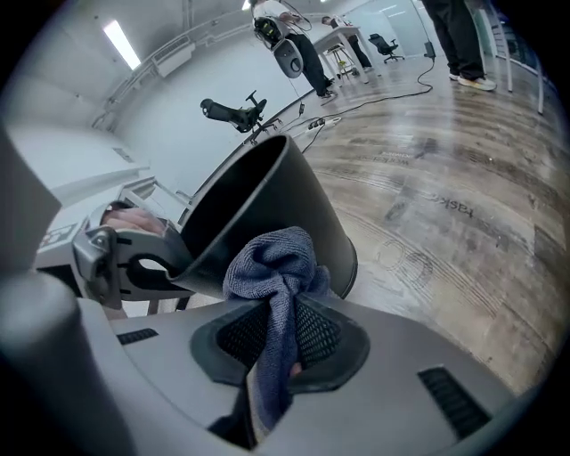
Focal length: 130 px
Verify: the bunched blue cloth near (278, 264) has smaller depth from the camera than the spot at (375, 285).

Yes

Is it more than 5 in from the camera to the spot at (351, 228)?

Yes

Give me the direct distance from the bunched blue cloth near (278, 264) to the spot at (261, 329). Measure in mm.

53

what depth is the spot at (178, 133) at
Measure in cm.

222.0

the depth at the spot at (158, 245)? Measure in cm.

11.4

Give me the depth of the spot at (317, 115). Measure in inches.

40.1

